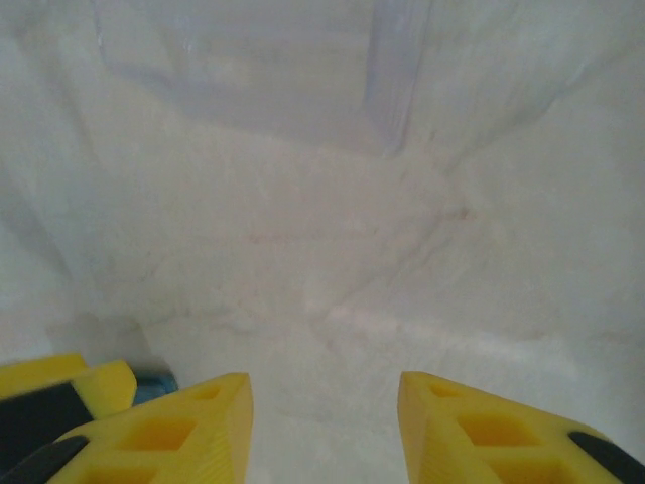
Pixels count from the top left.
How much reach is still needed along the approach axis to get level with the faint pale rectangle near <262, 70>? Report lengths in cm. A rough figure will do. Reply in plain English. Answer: The forward distance from the fingertips along the gripper's axis to the faint pale rectangle near <262, 70> is 11 cm.
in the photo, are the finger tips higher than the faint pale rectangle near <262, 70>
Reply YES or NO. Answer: NO.
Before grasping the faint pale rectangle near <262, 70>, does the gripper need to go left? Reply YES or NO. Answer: YES
